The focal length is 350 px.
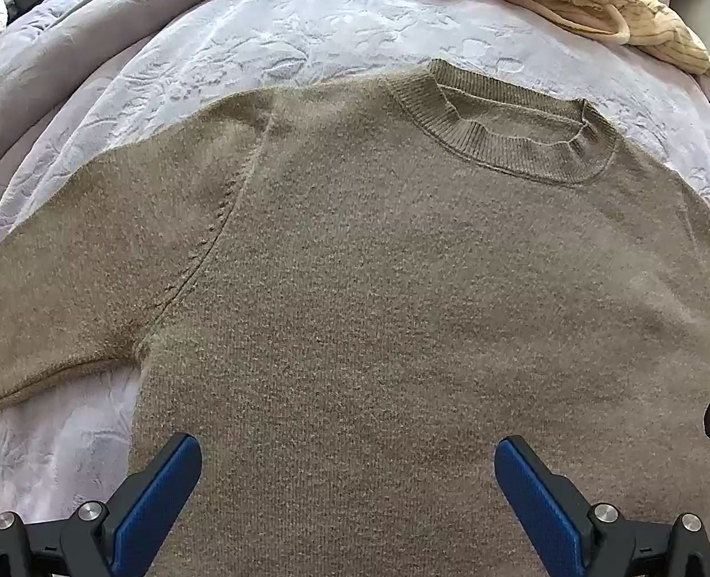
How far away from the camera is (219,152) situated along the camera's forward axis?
0.646 ft

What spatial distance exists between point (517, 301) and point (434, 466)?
9.0cm

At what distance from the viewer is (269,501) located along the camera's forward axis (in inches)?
5.13

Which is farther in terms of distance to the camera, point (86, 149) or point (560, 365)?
point (86, 149)

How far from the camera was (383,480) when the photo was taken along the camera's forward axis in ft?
0.441

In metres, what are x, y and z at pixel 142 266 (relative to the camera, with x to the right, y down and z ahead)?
(-0.118, -0.016, 0.171)

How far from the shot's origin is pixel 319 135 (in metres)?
0.199

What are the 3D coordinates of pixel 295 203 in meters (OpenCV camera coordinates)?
(-0.032, -0.046, 0.183)

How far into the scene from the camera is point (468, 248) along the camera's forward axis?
6.92 inches

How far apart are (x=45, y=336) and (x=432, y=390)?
0.234 meters

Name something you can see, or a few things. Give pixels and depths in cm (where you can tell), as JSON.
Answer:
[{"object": "taupe knitted sweater", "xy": [372, 299], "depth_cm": 16.4}, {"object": "pale lilac embossed cover", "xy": [285, 30]}]

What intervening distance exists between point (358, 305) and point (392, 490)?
3.34 inches

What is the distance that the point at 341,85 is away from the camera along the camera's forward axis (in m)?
0.214

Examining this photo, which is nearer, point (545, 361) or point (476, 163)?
point (545, 361)

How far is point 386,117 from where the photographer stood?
20.5 centimetres

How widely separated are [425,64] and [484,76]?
0.046m

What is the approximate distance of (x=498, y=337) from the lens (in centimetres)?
15.8

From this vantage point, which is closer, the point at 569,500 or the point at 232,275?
the point at 569,500
